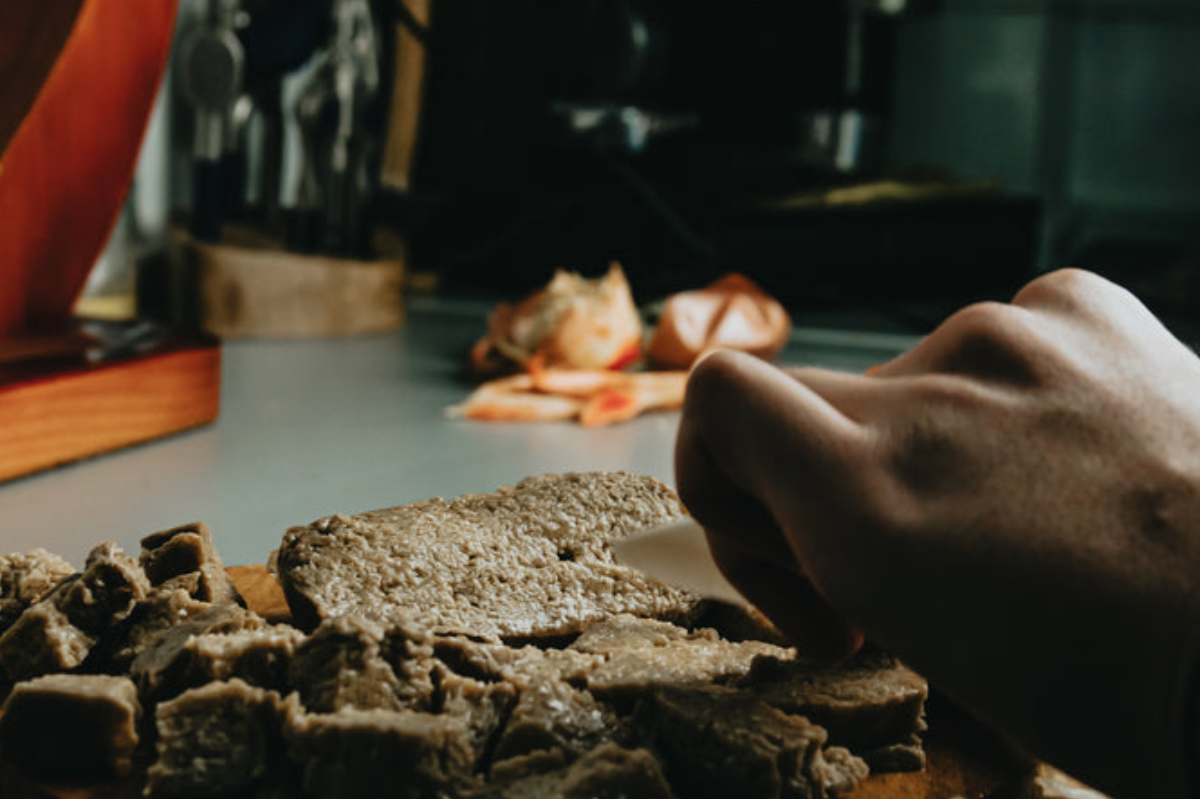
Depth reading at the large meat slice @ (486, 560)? Around 24.0 in.
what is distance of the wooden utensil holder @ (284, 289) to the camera Around 49.5 in.
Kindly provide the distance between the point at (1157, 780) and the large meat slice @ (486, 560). Around 9.1 in.
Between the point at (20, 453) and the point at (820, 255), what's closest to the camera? The point at (20, 453).
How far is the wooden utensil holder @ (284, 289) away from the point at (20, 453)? Around 16.5 in.
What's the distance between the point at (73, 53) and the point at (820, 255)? Around 20.7 in.
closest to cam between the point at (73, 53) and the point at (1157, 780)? The point at (1157, 780).
